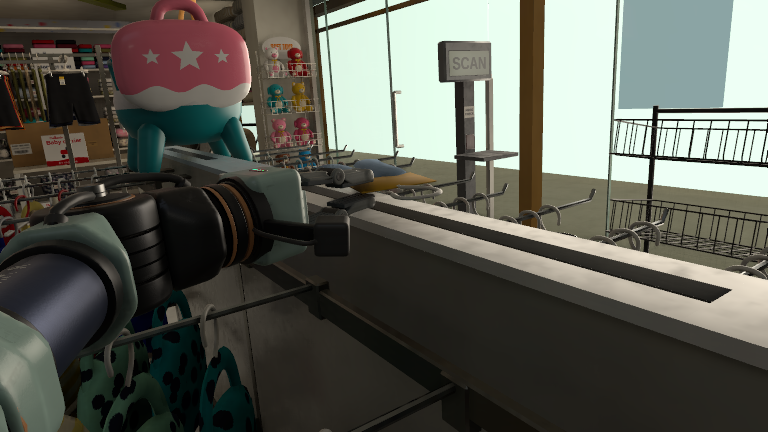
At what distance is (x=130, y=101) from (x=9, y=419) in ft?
4.049

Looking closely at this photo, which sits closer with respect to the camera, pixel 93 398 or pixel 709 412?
pixel 709 412

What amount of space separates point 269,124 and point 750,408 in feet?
15.186

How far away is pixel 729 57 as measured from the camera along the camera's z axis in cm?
505.8

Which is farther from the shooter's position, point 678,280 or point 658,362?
point 678,280

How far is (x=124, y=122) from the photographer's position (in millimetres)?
1284

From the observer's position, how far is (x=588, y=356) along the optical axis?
34.7cm

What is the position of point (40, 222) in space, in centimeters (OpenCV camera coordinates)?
(-19.4, 0.4, 28.0)

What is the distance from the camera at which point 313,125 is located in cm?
486.9

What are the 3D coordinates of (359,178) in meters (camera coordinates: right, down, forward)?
(-0.023, -0.036, 0.471)

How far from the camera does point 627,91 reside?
19.319ft

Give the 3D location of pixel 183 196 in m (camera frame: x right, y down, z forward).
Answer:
(-0.135, -0.013, 0.334)

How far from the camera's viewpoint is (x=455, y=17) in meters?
8.111

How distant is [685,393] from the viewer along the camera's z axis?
0.965 ft

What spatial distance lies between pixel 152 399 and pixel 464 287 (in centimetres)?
33.2

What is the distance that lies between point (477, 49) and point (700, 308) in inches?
97.68

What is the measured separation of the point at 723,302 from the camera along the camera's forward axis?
0.305 metres

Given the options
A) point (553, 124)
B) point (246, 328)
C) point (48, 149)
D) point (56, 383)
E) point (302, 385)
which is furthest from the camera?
point (553, 124)

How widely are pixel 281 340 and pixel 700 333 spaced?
2.388ft

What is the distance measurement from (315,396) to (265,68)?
3.963 m

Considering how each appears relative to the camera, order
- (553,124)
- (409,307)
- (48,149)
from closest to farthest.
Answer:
(409,307) < (48,149) < (553,124)

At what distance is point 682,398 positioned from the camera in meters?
0.296

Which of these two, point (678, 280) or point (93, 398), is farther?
point (93, 398)
